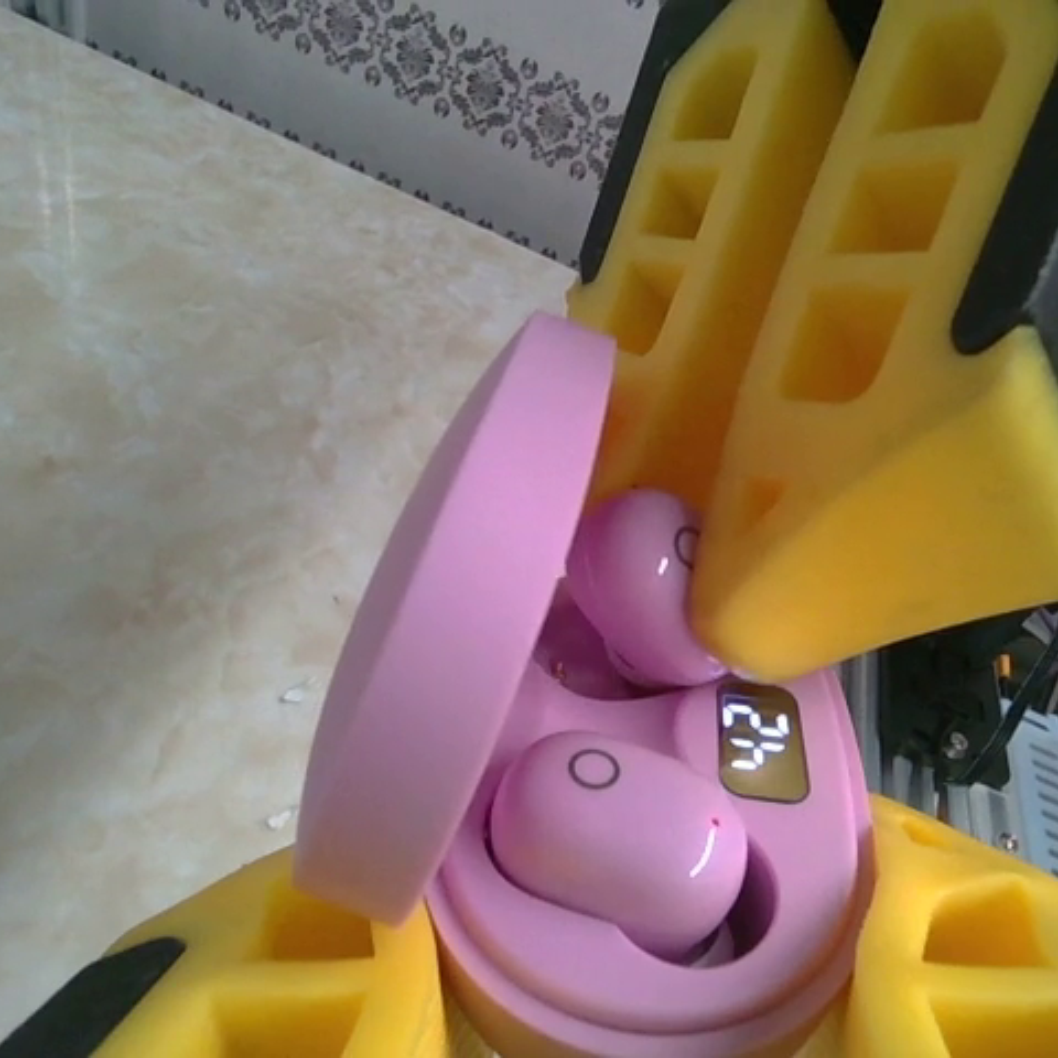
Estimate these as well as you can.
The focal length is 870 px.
The actual length of the pale pink earbud located at (611, 832) is close to 0.021 m.
A grasp on the pale pink earbud located at (611, 832) requires a jaw opening of about 0.013 m.
The pink charging case located at (444, 693) appears at a camera distance of 0.056 m.
Between the pale pink earbud located at (611, 832) and the pink charging case located at (444, 693), the distance is 0.019 m.
The distance between the camera and the pale pink earbud located at (611, 832) comes out to 0.066 m.
